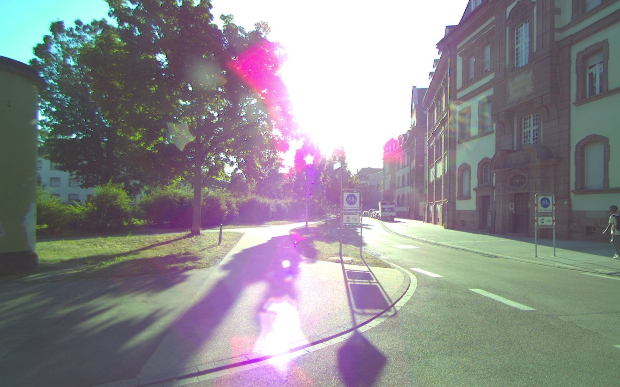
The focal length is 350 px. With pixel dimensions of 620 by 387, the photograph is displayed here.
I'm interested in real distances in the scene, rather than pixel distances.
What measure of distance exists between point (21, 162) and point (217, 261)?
4521mm

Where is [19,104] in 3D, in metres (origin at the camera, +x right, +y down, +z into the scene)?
(-5.99, -1.75, 7.28)

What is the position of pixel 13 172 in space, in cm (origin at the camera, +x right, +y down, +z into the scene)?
(-604, -41, 716)

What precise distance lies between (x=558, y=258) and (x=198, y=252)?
11.2m

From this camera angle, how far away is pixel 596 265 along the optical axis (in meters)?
10.1

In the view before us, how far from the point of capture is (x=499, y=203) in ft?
73.2

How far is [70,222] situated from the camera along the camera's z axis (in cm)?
1812

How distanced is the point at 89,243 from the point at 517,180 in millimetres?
21804

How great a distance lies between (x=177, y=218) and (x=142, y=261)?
15271 millimetres

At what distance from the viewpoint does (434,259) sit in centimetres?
1082

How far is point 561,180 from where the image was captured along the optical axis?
18.8 metres

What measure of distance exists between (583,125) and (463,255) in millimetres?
11571

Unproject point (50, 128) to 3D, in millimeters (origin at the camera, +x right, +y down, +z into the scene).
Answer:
(-35539, -8604, 48401)

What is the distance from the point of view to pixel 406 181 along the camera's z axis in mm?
74123

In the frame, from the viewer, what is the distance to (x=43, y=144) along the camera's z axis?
5263cm

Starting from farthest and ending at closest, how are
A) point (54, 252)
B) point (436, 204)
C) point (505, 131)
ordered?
1. point (436, 204)
2. point (505, 131)
3. point (54, 252)

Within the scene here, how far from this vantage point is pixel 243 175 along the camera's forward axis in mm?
18775

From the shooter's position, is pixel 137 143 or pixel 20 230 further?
pixel 137 143

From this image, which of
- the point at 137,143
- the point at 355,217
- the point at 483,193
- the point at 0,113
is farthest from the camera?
the point at 483,193

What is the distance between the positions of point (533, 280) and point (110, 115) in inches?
614

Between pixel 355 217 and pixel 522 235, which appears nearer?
pixel 355 217

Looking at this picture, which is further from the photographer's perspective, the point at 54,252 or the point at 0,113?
the point at 54,252

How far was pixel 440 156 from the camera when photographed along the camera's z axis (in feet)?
119
